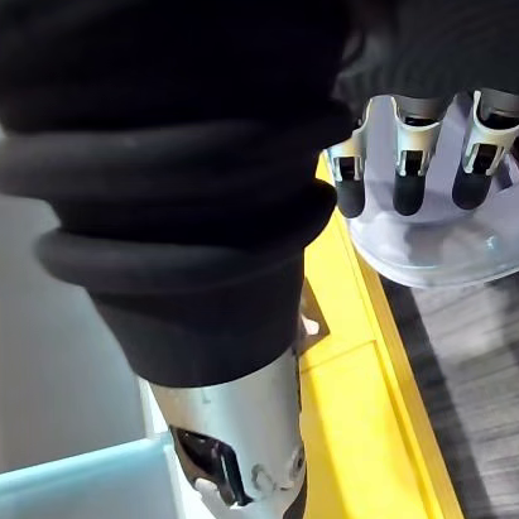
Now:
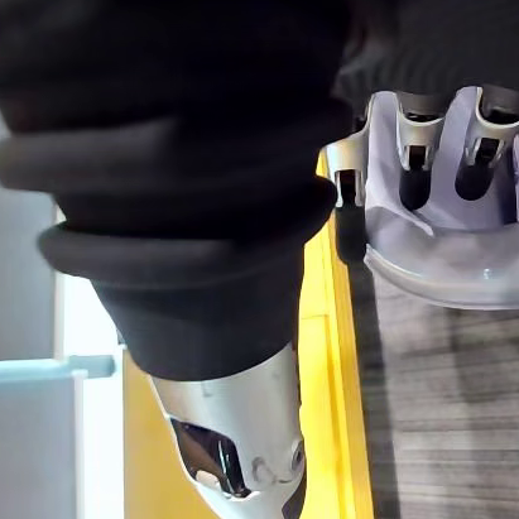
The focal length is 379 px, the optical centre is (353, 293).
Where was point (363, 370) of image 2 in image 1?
[423, 387]
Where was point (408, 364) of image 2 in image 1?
[468, 373]
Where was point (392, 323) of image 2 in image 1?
[442, 336]
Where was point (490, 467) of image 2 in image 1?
out of view
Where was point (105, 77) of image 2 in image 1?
on the gripper
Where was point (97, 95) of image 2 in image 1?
on the gripper
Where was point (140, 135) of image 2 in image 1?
on the gripper
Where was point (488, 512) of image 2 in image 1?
out of view
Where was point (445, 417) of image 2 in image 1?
out of view
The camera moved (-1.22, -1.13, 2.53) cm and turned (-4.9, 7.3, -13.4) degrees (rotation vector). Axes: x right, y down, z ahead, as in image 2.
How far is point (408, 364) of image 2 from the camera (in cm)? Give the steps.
Match in image 1: (468, 373)
Lens distortion: small
Corrected for the turn = (468, 373) rotated by (4.9, -7.3, 13.4) degrees = (399, 356)
Parallax in x = 399 - 408 = -9 px, too small to triangulate
Depth by eye ≈ 67.3 cm
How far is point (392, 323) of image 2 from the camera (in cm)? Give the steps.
Match in image 1: (442, 336)
Lens distortion: small
Corrected for the turn = (442, 336) rotated by (4.9, -7.3, 13.4) degrees = (384, 316)
Parallax in x = 384 - 392 = -8 px, too small to triangulate
Depth by eye ≈ 69.6 cm
